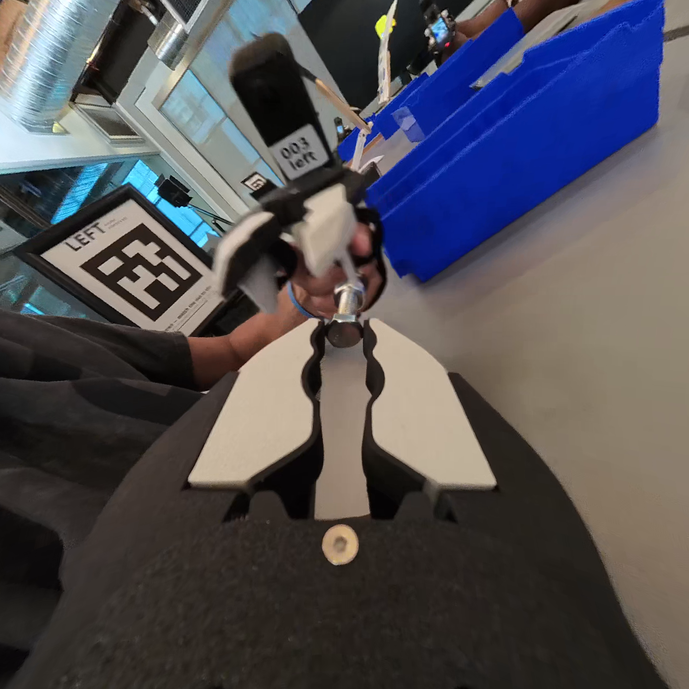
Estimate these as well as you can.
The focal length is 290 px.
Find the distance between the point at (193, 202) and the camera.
4.53 m
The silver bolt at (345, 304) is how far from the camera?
0.14 m
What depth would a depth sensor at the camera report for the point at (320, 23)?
2.81 m
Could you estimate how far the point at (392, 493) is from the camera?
0.07 m
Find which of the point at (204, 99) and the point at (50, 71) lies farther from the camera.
the point at (204, 99)
